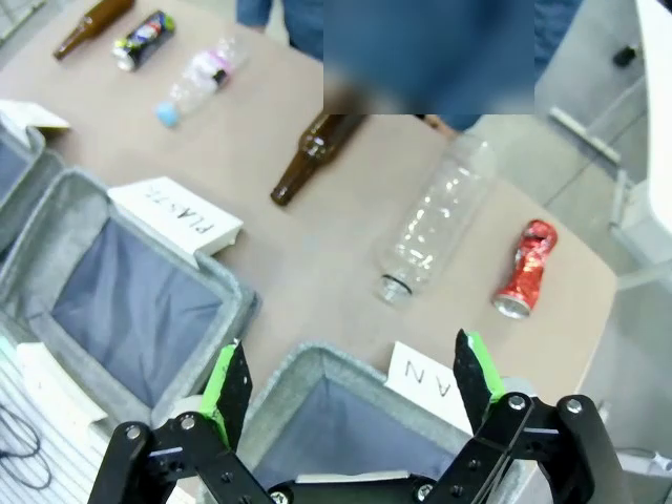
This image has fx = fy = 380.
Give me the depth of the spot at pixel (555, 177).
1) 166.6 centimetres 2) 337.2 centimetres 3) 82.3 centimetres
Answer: 1) 166.6 centimetres
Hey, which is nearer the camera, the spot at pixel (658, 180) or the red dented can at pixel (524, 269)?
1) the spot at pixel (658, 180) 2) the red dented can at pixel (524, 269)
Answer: 2) the red dented can at pixel (524, 269)
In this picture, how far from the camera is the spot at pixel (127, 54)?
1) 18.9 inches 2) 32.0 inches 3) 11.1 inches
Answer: 1) 18.9 inches
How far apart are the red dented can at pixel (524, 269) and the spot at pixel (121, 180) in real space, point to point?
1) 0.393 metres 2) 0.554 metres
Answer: 2) 0.554 metres
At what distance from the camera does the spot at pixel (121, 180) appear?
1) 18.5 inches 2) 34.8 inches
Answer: 1) 18.5 inches
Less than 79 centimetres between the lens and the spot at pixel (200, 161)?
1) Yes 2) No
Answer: 1) Yes
